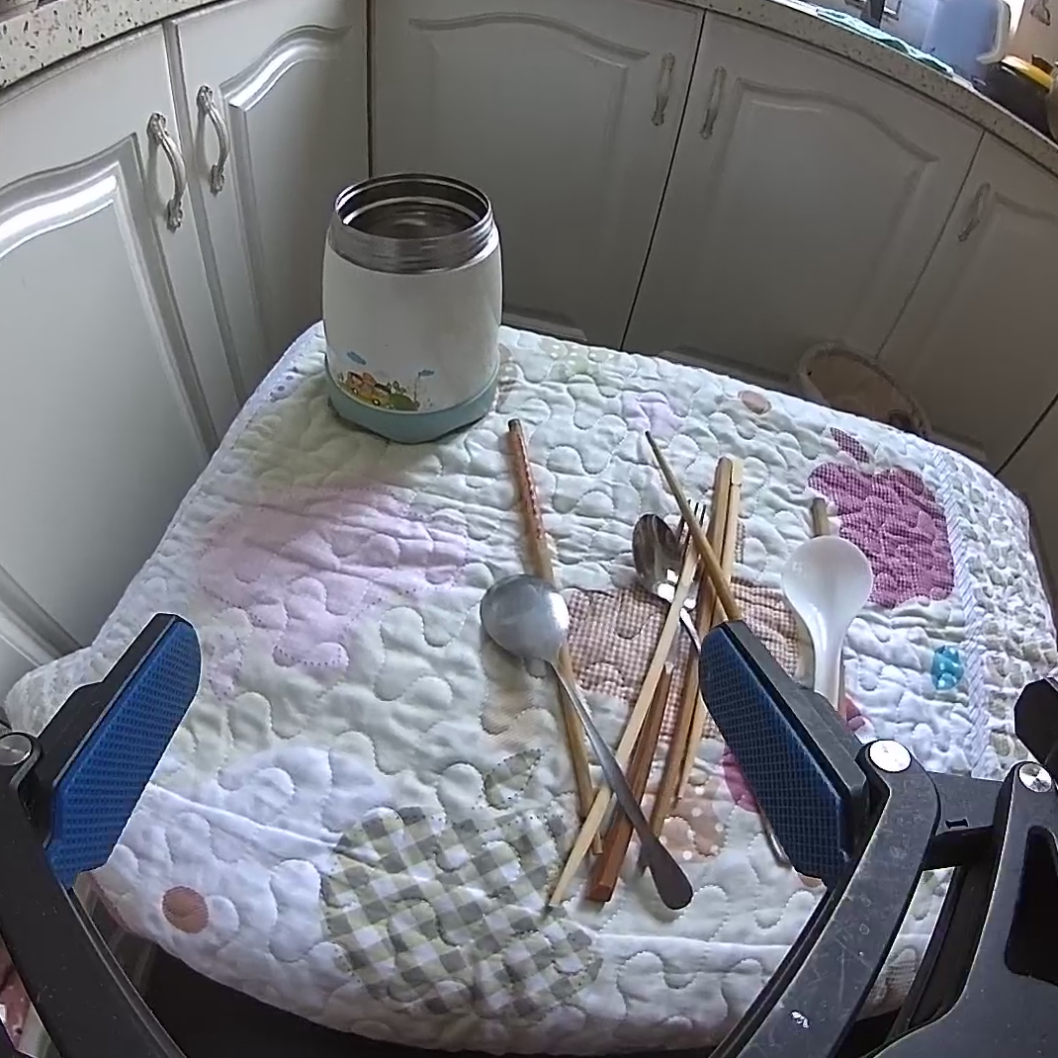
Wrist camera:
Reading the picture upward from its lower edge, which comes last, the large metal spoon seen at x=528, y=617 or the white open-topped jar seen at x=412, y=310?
The white open-topped jar.
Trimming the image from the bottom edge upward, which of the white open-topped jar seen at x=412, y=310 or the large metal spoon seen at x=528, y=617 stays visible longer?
The white open-topped jar.
